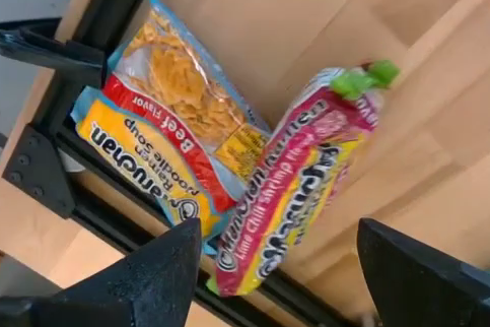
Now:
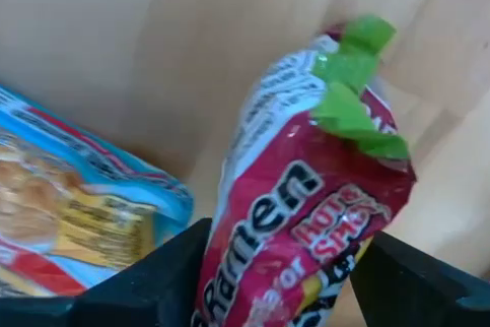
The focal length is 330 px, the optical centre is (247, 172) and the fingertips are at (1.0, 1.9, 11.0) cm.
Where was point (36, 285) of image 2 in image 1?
[190, 172]
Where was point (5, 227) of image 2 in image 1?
[198, 130]
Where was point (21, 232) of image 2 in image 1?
[206, 135]
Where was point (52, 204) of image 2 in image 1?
[233, 126]
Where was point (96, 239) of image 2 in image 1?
[244, 154]
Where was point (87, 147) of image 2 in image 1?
[247, 104]
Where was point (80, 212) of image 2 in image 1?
[247, 136]
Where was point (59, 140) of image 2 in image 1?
[238, 95]
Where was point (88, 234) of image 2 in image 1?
[244, 149]
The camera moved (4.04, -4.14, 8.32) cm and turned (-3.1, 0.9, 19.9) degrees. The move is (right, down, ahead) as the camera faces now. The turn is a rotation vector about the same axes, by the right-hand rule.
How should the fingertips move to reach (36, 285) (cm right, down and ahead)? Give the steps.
Same point in image 1: (190, 172)
Lens distortion: small
Without the rotation = (190, 172) rotated by (3.1, -0.9, -19.9) degrees = (185, 175)
Disparity in x = 185 − 36 = 149 px
Pixels from centre = 185 − 247 = -62 px
Depth = (focal length × move right − pixels from centre × move ahead) ÷ disparity = (330 × 4.04 − (-62) × 8.32) ÷ 149 = (1333.2 − (-515.84)) ÷ 149 = 1849.04 ÷ 149 = 12.4 cm
Right of the camera ≈ -8.1 cm
Down from the camera ≈ 4.3 cm
Offset = (right, down, depth) − fingertips = (-8.1, 4.3, 12.4) − (1.0, 1.9, 11.0) = (-9.1, 2.4, 1.4) cm
Is that point where the fingertips would close? no
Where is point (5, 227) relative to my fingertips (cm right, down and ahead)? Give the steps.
Same point in image 1: (198, 130)
Lens distortion: small
Without the rotation = (198, 130) rotated by (3.1, -0.9, -19.9) degrees = (178, 132)
Disparity in x = 178 − 5 = 173 px
Pixels from centre = 178 − 247 = -69 px
Depth = (focal length × move right − pixels from centre × move ahead) ÷ disparity = (330 × 4.04 − (-69) × 8.32) ÷ 173 = (1333.2 − (-574.08)) ÷ 173 = 1907.28 ÷ 173 = 11.0 cm
Right of the camera = (x − centre x) × depth ÷ focal length = (5 − 247) × 11.0 ÷ 330 = -8.1 cm
Down from the camera = (y − centre y) × depth ÷ focal length = (227 − 172) × 11.0 ÷ 330 = 1.8 cm
Offset = (right, down, depth) − fingertips = (-8.1, 1.8, 11.0) − (1.0, 1.9, 11.0) = (-9.1, -0.1, 0.0) cm
Is that point where the fingertips would close? no
